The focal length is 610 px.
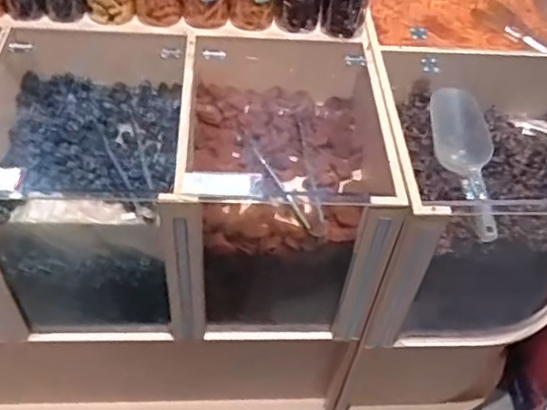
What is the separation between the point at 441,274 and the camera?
1166 mm

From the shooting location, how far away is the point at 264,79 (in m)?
1.208

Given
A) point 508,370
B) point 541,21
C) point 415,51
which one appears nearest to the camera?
point 415,51

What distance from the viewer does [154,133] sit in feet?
3.754

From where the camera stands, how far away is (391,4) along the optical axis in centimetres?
135.0

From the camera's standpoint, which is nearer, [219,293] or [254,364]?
[219,293]

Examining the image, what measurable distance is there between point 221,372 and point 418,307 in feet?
1.807

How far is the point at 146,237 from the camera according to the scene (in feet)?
3.351

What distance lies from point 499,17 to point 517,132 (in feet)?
1.236

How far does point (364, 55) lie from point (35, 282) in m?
0.717

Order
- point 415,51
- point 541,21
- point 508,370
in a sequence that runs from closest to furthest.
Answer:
point 415,51 → point 541,21 → point 508,370

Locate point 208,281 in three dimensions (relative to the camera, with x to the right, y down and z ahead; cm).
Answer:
(-11.8, 13.8, 110.0)

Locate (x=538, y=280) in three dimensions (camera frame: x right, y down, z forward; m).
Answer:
(0.538, 0.153, 1.224)

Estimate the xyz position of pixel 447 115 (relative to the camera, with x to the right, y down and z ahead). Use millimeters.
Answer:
(325, -168, 1125)

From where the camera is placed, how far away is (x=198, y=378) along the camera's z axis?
1.507 metres

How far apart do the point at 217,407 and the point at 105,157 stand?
2.481ft

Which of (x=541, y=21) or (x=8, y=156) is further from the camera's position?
(x=541, y=21)

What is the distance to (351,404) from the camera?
60.32 inches

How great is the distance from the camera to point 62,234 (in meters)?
1.024

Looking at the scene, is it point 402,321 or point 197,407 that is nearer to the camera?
point 402,321

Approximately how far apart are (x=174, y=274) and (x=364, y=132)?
41.7 centimetres

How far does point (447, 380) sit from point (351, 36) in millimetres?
931

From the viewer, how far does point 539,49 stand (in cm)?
122.1
